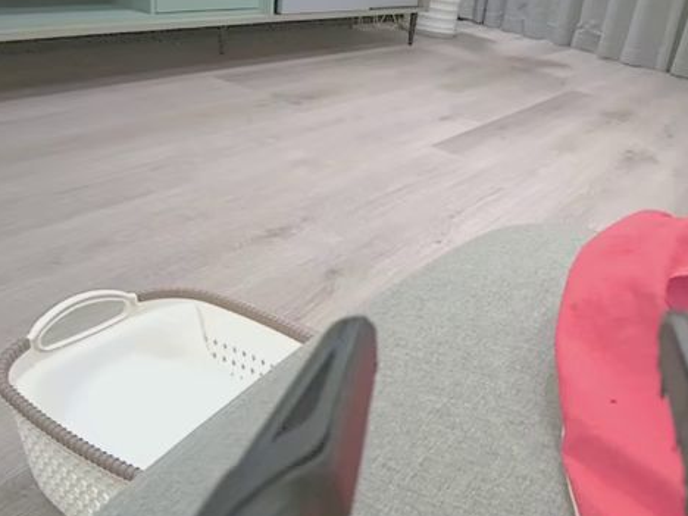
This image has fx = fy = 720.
how far away is the basket @ (131, 406) from the camera in this shot
0.78 meters

Could you estimate how far the spot at (544, 115) is from the camera?
2.40 meters

What's the z-distance of the spot at (178, 197) from the camera?
1.47 meters

The basket @ (131, 406) and the spot at (468, 328): distance?
0.48 meters

Depth to the spot at (234, 263), please.
1.25 meters

what's the gap in depth from the spot at (83, 412) to the spot at (43, 130)
0.96 meters

Estimate, in the real 3D scene, the distance from the spot at (83, 412) to the spot at (16, 268).
0.50 meters

